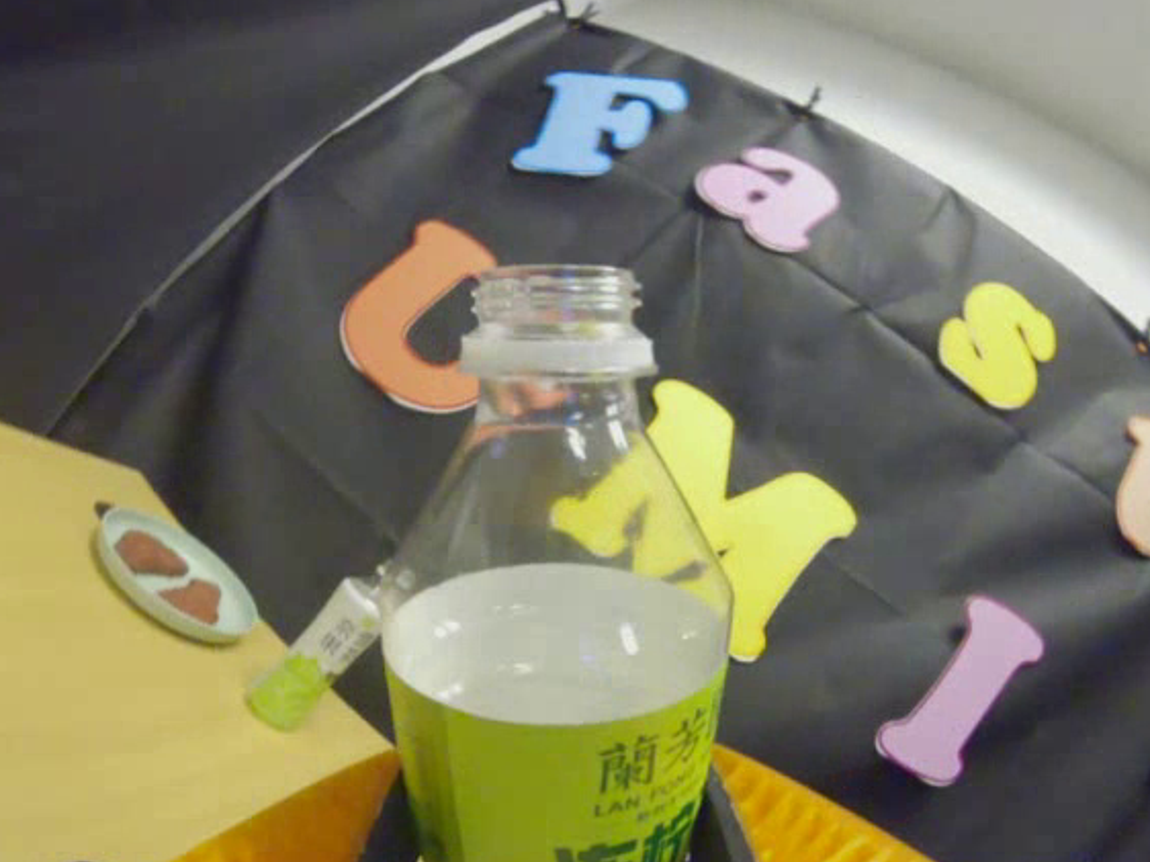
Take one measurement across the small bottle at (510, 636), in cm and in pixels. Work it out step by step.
Actual span ≈ 5.8 cm
Edges: (383, 636), (727, 636)
Apparent span = 727 - 383 = 344 px
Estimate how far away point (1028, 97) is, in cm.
110.5
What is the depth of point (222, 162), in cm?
81.6
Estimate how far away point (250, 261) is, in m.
0.901
